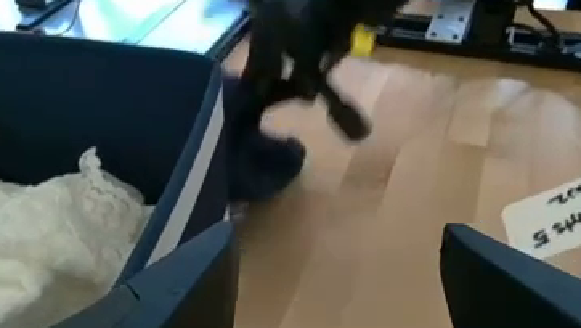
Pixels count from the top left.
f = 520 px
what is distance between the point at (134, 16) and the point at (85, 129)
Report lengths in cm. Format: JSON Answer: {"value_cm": 278.2}
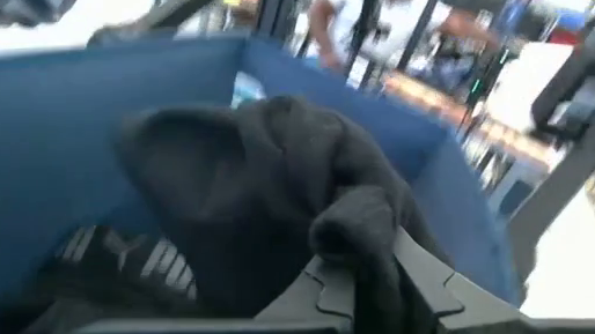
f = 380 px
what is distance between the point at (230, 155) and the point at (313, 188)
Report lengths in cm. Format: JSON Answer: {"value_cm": 3.3}
